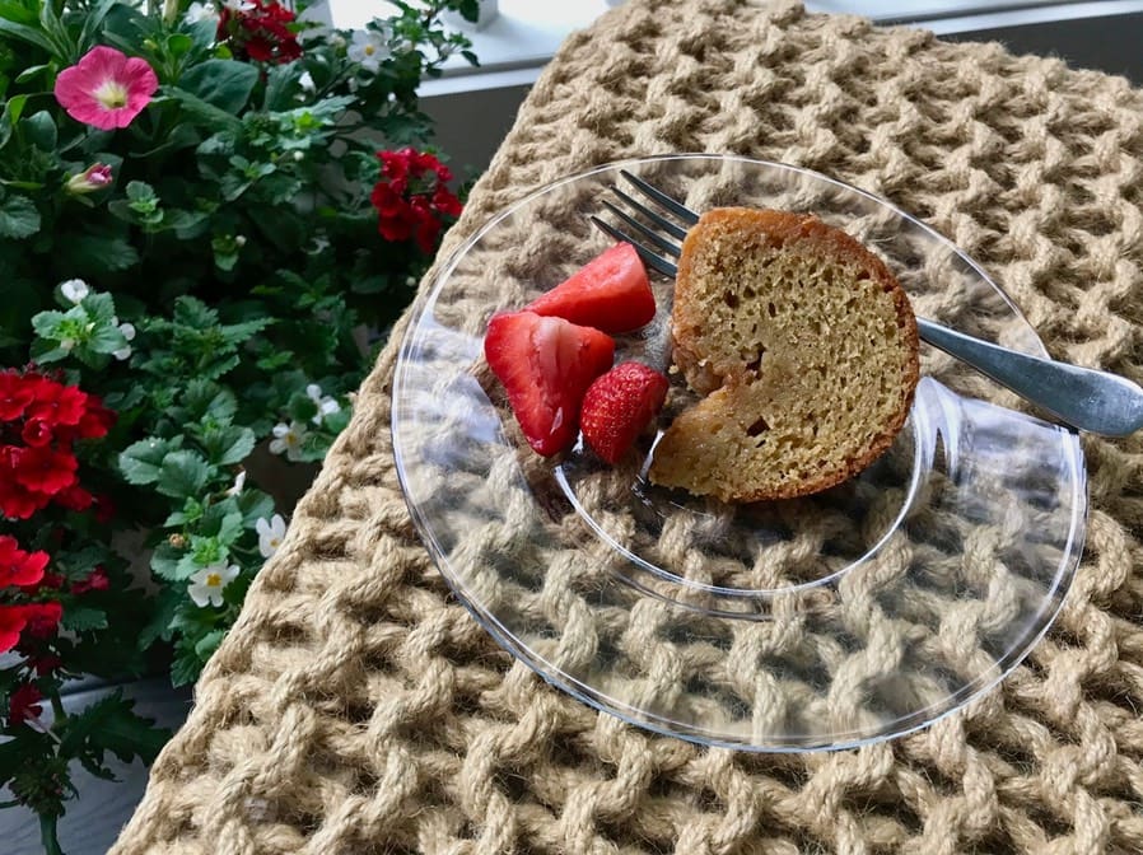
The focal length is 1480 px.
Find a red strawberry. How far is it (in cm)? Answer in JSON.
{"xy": [546, 372], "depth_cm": 42.3}
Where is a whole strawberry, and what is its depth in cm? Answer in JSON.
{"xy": [621, 407], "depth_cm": 41.7}
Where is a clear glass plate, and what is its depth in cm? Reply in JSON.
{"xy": [740, 573], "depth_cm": 41.6}
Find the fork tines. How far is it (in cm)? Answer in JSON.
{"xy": [645, 229], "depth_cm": 46.7}
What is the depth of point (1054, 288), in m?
0.484
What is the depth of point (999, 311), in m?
0.459
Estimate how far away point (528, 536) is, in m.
0.415
